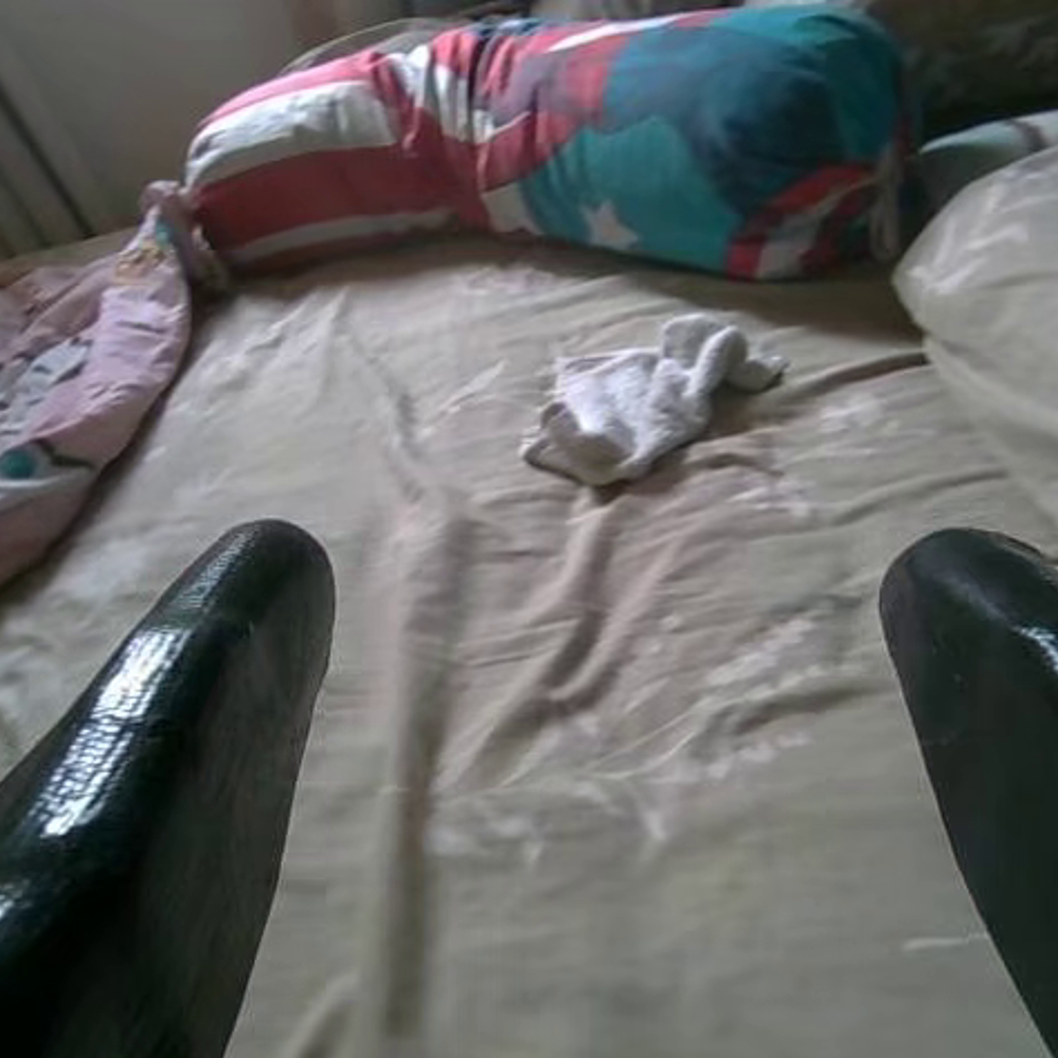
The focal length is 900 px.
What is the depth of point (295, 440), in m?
0.754
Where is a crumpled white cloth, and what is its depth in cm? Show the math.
Pixel: (641, 400)
Edge pixels: (524, 445), (772, 357)
Size in pixels = √((772 − 524)² + (445 − 357)²) = 263 px
True size ≈ 19.2 cm
Distance = focal length × true size / size in pixels = 900 × 19.2 / 263 = 65.7 cm
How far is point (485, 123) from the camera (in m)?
0.846
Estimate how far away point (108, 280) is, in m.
1.086
